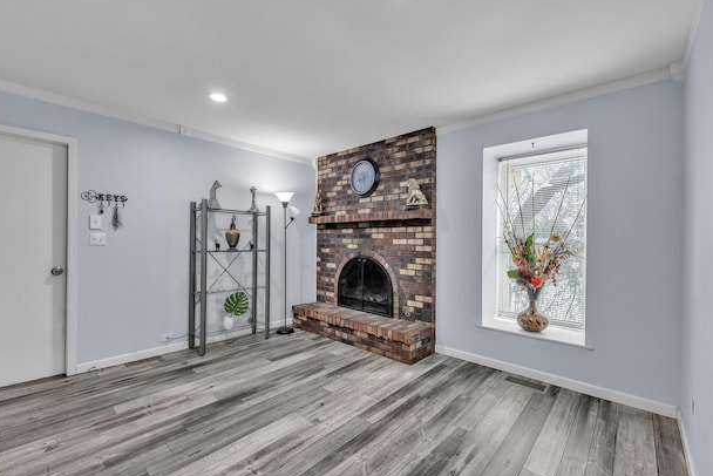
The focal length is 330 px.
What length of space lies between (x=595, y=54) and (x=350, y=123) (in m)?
2.02

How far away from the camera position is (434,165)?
3.47 meters

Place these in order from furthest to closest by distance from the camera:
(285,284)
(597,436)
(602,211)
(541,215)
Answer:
(285,284)
(541,215)
(602,211)
(597,436)

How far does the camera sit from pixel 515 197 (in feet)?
10.7

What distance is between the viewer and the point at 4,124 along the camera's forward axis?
262 centimetres

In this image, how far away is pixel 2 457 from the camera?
182cm

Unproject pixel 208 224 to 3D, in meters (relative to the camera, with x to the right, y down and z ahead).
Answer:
(-1.66, -0.15, 3.76)

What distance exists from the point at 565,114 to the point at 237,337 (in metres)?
4.01

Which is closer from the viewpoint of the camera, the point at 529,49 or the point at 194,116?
the point at 529,49

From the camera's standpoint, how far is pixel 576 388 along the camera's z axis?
257 cm

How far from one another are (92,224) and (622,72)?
4.36 m

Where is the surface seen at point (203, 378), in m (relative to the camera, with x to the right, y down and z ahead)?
(-1.30, 1.20, 2.84)

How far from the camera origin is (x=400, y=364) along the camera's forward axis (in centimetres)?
317

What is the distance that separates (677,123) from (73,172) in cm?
461

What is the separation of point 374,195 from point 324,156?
3.69 feet

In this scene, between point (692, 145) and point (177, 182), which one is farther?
point (177, 182)

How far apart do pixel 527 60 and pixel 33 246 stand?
402cm

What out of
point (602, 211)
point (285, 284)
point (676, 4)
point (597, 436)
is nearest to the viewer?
point (676, 4)

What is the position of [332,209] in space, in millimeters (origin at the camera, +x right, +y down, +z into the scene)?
(-317, -383, 4486)

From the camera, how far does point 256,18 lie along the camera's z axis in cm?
182

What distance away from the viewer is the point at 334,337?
153 inches

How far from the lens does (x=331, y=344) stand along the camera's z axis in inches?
148

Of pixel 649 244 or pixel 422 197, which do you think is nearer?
pixel 649 244
